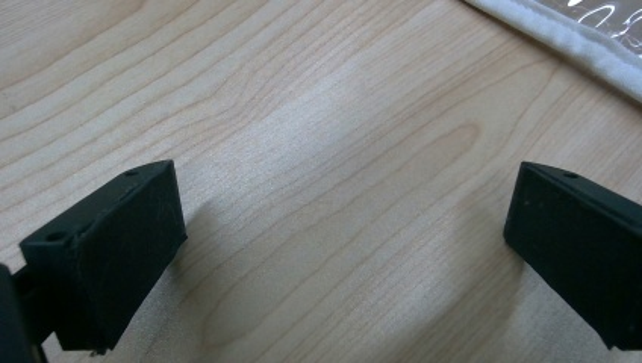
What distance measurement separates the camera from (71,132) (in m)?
0.110

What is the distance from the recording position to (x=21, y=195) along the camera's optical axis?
0.336ft

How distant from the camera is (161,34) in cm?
12.5

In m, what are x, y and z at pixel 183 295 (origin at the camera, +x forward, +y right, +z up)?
(0.093, -0.039, -0.032)

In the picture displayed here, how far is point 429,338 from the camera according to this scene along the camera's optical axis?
0.293ft

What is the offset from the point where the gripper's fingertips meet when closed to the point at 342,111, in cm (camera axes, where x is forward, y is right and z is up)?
(0.2, -0.2, 2.6)

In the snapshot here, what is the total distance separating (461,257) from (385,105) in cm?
5.6

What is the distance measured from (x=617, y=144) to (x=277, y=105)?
115 millimetres

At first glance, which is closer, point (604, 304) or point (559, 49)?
point (604, 304)

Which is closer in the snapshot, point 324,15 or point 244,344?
point 244,344

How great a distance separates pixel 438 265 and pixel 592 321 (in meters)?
0.038

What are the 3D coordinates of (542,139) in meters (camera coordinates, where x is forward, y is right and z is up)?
(0.110, 0.075, 0.014)

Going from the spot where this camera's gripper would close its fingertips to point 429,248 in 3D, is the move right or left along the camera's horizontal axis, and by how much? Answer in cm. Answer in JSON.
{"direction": "right", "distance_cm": 2.2}

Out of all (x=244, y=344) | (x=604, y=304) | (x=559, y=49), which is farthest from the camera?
(x=559, y=49)

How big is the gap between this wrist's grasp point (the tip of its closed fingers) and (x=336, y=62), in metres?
0.047

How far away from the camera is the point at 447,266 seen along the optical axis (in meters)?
0.096

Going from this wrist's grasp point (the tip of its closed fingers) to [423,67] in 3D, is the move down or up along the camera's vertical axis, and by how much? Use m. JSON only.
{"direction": "up", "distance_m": 0.044}

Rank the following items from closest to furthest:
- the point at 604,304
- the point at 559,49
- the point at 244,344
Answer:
the point at 604,304 < the point at 244,344 < the point at 559,49

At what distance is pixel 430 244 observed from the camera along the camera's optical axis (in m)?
0.098

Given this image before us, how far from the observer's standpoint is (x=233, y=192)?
10.3 cm

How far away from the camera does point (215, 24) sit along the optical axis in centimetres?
12.6

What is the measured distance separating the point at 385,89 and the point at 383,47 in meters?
0.019

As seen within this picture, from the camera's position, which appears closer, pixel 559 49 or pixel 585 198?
pixel 585 198

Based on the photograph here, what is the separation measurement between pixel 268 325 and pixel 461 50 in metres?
0.116

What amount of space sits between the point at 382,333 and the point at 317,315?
0.018m

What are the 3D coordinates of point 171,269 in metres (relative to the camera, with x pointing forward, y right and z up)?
(0.095, -0.043, -0.026)

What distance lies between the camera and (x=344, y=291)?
93mm
